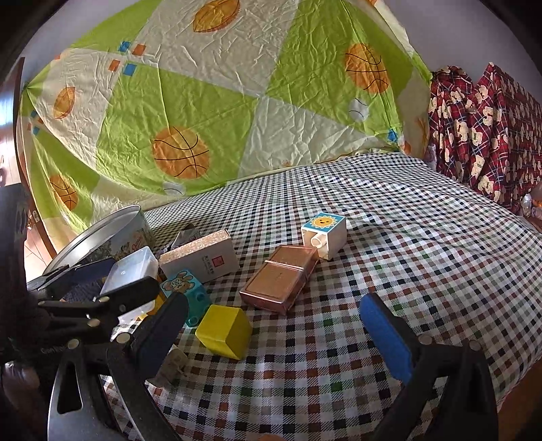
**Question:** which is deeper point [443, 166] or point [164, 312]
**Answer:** point [443, 166]

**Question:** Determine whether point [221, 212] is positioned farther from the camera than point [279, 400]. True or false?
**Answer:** true

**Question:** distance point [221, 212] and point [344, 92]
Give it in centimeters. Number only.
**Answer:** 44.0

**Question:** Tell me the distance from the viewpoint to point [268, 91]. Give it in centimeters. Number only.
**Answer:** 42.8

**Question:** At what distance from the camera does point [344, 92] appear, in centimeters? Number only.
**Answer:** 43.4

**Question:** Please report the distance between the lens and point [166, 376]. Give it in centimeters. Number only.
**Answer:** 10.9

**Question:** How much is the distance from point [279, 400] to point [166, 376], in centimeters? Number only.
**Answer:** 8.3

